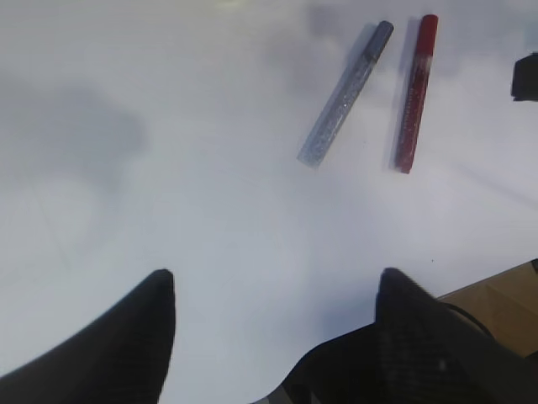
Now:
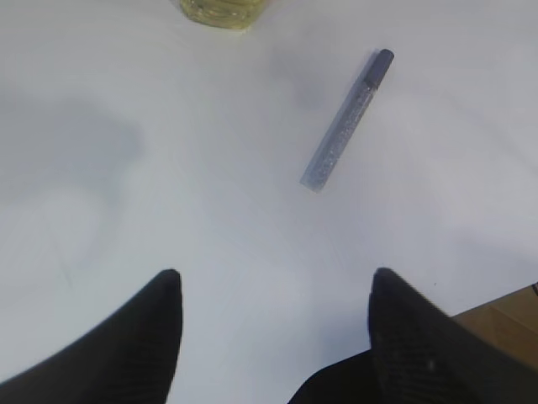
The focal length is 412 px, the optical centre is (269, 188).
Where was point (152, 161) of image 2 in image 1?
[146, 135]
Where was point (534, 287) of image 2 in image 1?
[533, 263]
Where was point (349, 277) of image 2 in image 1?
[346, 254]
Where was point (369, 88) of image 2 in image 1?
[368, 62]
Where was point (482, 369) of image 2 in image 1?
on the gripper
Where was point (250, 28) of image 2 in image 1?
out of view
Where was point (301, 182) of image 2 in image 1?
[298, 158]
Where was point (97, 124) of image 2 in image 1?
[89, 96]
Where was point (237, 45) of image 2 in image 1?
[232, 15]
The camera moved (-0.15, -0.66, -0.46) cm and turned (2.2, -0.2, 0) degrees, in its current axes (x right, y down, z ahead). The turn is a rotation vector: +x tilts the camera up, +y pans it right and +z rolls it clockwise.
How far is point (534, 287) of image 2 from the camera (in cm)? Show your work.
Same point in image 1: (533, 263)
Lens distortion: small
With the camera's turn undone = (533, 263) rotated by (-2.2, 0.2, 0) degrees = (537, 280)
Parallax in y = 280 - 287 = -7 px, too small to triangulate
Depth: about 39.2 cm
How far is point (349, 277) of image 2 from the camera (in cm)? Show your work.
Same point in image 1: (346, 254)
Lens distortion: small
With the camera's turn undone = (346, 254) rotated by (-2.2, 0.2, 0) degrees = (348, 270)
Parallax in y = 270 - 277 = -7 px, too small to triangulate
Depth: about 34.6 cm
